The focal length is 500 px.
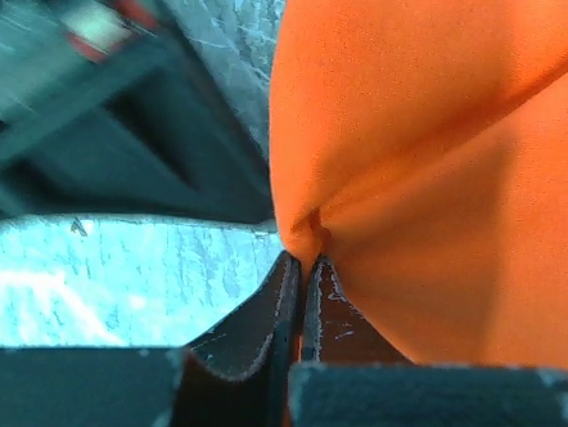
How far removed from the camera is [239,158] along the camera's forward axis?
161 millimetres

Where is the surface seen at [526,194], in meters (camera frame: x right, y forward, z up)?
(0.075, 0.149, 0.006)

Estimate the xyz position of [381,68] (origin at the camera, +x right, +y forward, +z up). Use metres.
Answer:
(0.029, 0.146, 0.043)

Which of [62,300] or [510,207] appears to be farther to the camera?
[62,300]

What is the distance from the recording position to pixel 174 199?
0.164 meters

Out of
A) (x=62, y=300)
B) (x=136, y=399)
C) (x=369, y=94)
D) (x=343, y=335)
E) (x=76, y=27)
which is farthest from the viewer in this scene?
(x=62, y=300)

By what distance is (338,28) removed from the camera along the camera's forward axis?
0.476 feet

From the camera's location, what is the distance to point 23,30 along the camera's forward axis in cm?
12.2

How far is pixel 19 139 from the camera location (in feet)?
0.436

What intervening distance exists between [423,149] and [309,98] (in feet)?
0.130

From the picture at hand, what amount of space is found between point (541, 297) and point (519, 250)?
1.6 centimetres

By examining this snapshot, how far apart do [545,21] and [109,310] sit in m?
0.231

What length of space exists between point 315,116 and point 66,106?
6.7cm

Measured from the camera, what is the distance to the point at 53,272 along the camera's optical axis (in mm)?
281

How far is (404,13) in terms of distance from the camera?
0.143 metres

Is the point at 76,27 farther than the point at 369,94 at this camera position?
No

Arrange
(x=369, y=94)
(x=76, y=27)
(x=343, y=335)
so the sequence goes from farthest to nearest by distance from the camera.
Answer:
(x=369, y=94), (x=76, y=27), (x=343, y=335)

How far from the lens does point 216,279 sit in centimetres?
22.7

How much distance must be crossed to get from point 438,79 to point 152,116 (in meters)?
0.085

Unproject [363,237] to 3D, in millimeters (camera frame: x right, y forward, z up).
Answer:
(26, 162, -8)

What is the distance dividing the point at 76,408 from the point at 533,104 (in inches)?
5.85

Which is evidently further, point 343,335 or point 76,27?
point 76,27

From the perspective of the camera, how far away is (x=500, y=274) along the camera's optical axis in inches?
6.10
